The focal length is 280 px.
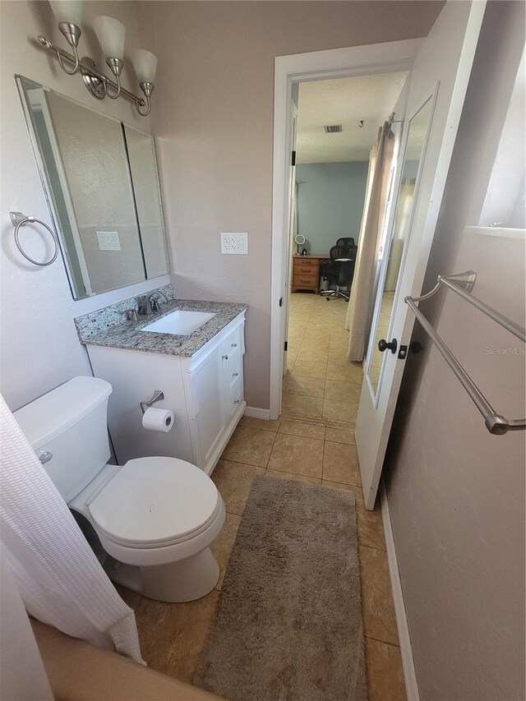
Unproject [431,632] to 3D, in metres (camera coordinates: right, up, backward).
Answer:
(0.50, -0.83, -0.83)

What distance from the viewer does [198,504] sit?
103 cm

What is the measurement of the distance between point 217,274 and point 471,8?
148cm

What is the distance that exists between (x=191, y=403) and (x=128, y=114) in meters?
1.57

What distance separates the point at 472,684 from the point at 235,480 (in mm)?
1221

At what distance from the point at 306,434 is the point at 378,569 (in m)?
0.89

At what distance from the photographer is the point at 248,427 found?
2.10 m

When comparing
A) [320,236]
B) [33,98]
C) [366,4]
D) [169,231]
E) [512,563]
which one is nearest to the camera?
[512,563]

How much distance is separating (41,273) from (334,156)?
5.30 m

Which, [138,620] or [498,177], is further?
[138,620]

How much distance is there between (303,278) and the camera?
5859mm

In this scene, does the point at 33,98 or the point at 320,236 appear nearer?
the point at 33,98

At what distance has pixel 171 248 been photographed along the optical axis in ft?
6.21

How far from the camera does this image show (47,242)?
44.7 inches

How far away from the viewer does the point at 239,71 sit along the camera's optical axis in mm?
1458

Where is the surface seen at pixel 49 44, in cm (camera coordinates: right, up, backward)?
(-79, 113, -104)

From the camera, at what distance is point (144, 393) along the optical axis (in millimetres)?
1377

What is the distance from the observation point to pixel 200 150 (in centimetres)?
163

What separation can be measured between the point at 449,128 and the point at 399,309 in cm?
60

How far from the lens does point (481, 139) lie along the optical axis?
2.78 feet

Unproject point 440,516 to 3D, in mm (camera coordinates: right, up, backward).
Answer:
(542, -505, -855)

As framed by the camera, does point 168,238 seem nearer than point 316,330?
Yes

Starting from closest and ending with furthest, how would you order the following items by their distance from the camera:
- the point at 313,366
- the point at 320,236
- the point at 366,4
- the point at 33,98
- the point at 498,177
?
the point at 498,177, the point at 33,98, the point at 366,4, the point at 313,366, the point at 320,236
